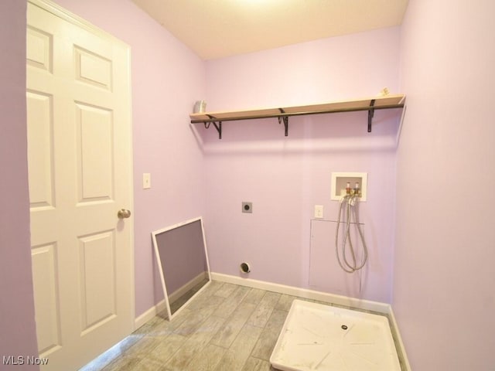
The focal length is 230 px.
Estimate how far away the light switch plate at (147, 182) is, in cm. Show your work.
Opposite edges: (147, 172), (146, 189)
Actual span ≈ 13.2 cm
Span in pixels = √((147 − 146)² + (189 − 172)²) = 17 px
Depth = focal length × actual span / span in pixels = 230 × 13.2 / 17 = 178.6 cm
